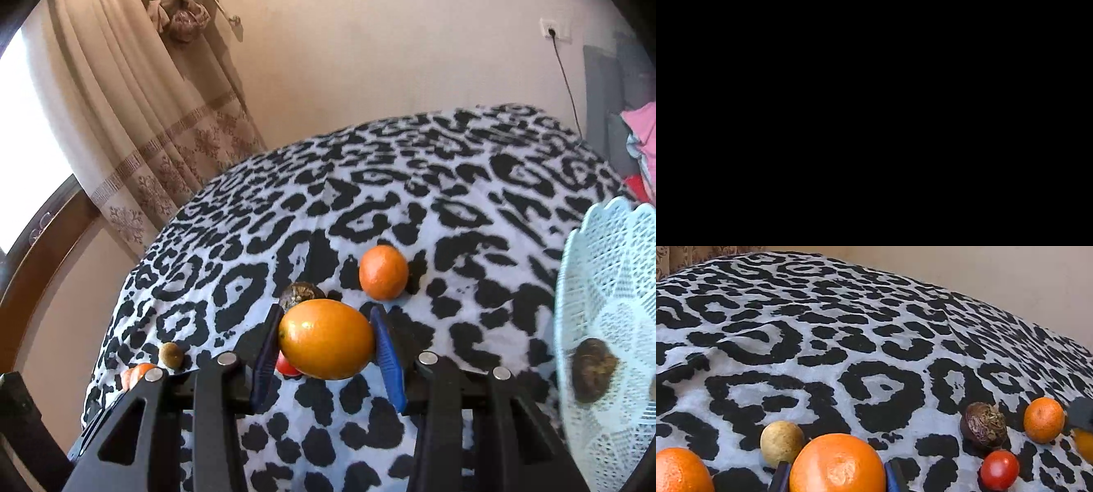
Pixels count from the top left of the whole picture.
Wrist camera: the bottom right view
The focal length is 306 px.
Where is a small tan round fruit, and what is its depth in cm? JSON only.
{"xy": [782, 443], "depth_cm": 15.7}
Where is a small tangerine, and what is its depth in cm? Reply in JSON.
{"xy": [1044, 419], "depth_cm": 21.4}
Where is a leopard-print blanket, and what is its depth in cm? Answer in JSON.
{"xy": [792, 342], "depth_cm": 25.9}
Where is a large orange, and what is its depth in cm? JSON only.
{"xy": [836, 487], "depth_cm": 9.9}
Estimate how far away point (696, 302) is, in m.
0.273
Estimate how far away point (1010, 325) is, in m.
0.440
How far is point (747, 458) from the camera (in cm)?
16.6
